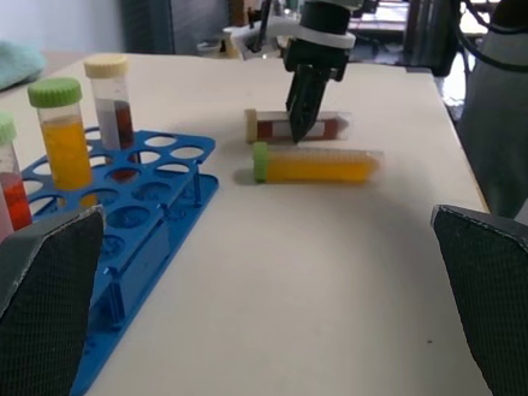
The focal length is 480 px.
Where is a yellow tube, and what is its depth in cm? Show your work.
Position in the image: (277, 164)
Endpoints: (254, 162), (379, 164)
Size in pixels = √((379 - 254)² + (164 - 162)²) = 125 px
True size ≈ 11.4 cm
Distance from the camera = focal length · true size / size in pixels = 480 · 11.4 / 125 = 43.8 cm
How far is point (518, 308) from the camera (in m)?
0.072
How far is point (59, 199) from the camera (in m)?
0.339
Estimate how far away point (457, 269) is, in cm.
9.0
